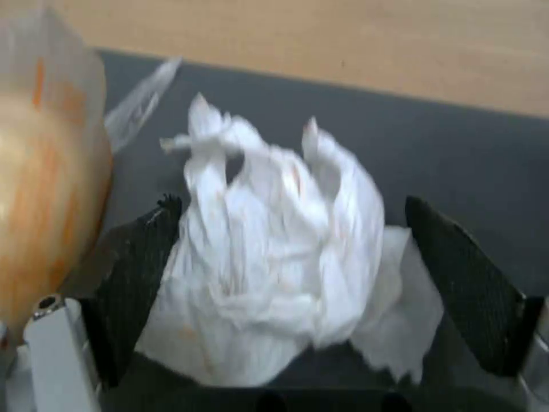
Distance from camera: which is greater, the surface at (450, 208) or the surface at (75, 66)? surface at (450, 208)
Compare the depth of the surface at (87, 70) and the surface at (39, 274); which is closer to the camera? surface at (39, 274)
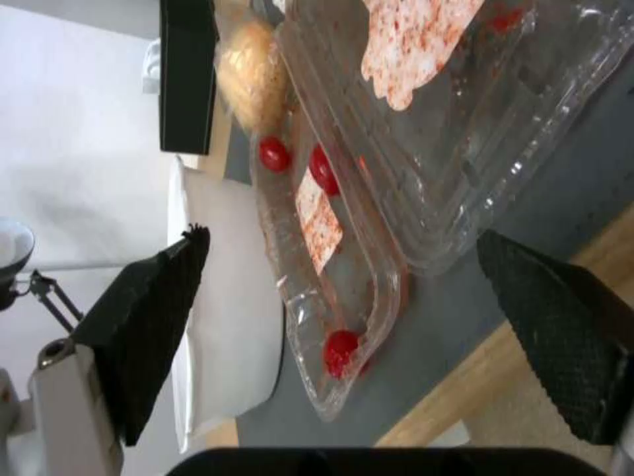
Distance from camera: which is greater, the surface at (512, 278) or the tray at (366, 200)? tray at (366, 200)
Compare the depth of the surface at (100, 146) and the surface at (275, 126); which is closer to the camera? surface at (275, 126)
